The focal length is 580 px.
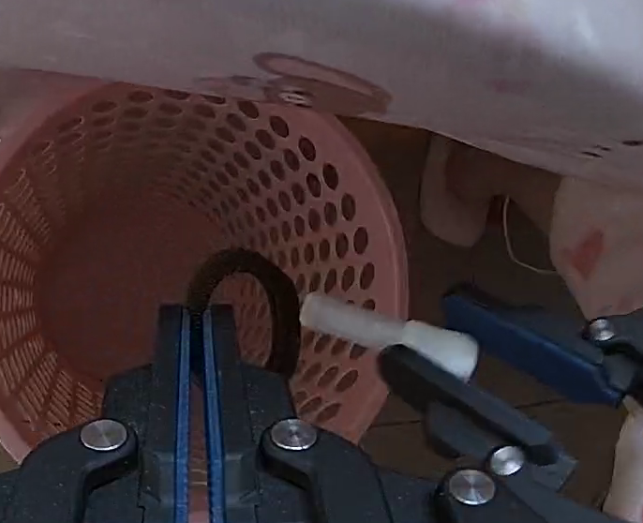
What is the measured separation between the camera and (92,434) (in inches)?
3.05

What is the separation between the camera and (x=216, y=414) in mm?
92

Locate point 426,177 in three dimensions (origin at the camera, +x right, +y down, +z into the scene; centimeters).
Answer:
(11.3, -8.5, 59.7)

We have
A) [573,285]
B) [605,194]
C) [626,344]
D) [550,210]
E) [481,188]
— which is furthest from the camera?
[481,188]

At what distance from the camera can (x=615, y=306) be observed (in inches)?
14.82

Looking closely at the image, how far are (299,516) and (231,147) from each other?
0.32 m

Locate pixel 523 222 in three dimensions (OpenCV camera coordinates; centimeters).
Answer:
(24.4, -3.9, 66.3)

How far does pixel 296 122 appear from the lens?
31.9 centimetres

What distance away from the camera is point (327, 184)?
0.35 m

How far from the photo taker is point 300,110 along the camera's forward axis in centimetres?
30.9

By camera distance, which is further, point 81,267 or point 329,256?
point 81,267

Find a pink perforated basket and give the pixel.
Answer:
(42,258)

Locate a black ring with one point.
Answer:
(268,286)

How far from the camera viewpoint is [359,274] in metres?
0.35

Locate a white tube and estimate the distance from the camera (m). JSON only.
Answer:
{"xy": [390, 334], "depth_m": 0.168}

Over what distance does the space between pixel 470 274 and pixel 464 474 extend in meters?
0.56

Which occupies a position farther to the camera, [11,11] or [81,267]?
[81,267]

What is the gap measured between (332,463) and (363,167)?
0.832 feet

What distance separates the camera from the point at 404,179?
593mm

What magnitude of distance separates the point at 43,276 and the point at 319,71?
38.5 cm
